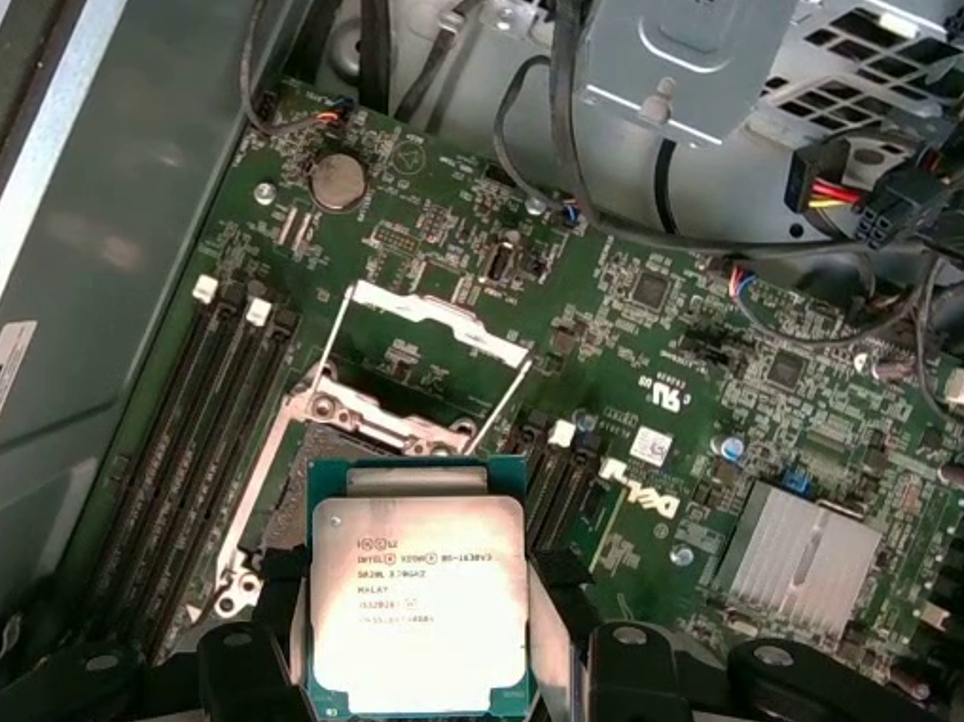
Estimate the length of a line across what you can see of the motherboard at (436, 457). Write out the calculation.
True size ≈ 30.6 cm
Edge pixels: (153, 342), (915, 651)
Size in pixels = sqrt((915 - 153)^2 + (651 - 342)^2) = 822 px
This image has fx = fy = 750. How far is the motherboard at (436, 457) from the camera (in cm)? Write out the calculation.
Depth = focal length * true size / size in pixels = 750 * 30.6 / 822 = 27.9 cm
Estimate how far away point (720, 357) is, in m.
0.276
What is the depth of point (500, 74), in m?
0.295
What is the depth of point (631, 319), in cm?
27.8
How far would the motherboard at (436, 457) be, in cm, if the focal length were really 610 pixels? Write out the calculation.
Depth = focal length * true size / size in pixels = 610 * 30.6 / 822 = 22.7 cm
